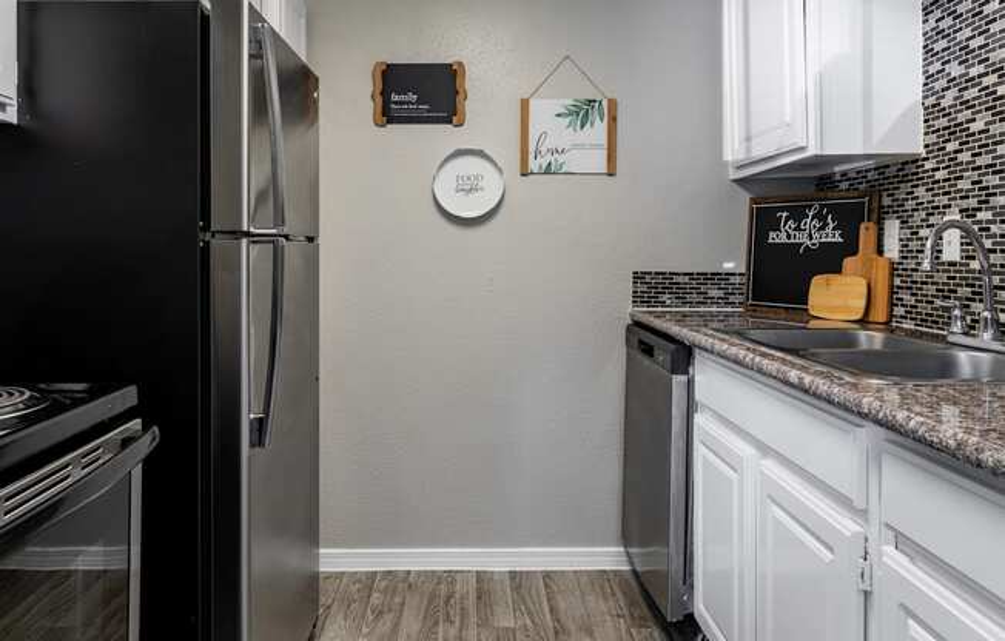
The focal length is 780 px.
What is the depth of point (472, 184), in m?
2.830
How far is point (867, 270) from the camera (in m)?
2.344
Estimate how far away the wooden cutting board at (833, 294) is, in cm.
238.9
